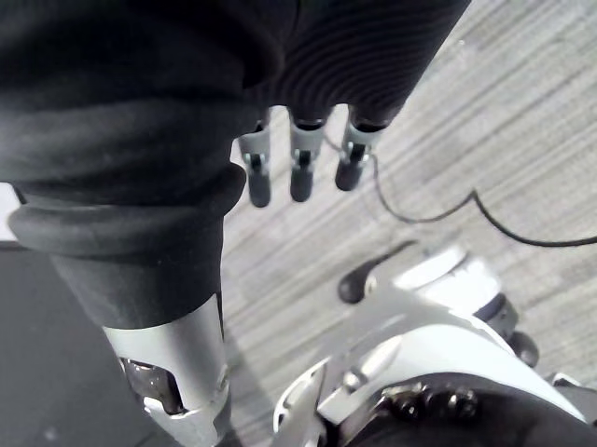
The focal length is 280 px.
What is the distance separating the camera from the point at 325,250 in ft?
1.827

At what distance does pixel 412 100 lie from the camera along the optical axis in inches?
19.05

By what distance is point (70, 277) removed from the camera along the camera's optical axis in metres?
0.061

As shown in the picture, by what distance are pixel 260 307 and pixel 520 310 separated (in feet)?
1.535

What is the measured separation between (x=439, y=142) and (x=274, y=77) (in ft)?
1.586

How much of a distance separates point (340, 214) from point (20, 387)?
20.61 inches

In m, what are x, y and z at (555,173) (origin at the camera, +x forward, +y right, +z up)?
(0.417, 0.395, 0.094)

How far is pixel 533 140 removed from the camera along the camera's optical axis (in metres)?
0.423

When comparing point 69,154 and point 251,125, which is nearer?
point 69,154

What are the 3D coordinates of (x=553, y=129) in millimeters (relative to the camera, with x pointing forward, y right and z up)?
(413, 390, 159)

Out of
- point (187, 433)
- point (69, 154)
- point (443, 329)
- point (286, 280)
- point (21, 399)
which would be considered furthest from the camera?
point (286, 280)

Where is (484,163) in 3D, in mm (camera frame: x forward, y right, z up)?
(450, 310, 117)

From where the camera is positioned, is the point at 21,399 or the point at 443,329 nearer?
the point at 443,329

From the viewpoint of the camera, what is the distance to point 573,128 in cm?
40.3

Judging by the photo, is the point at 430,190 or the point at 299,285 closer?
the point at 430,190

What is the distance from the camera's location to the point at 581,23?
38.7 centimetres

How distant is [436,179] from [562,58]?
9.35 inches

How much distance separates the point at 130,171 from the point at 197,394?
0.070 meters

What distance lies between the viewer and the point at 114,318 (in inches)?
2.62

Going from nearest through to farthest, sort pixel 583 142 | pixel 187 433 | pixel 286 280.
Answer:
pixel 187 433 → pixel 583 142 → pixel 286 280

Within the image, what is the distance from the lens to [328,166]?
54.4 cm

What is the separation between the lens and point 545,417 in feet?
0.297

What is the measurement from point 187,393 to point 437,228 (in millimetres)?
491
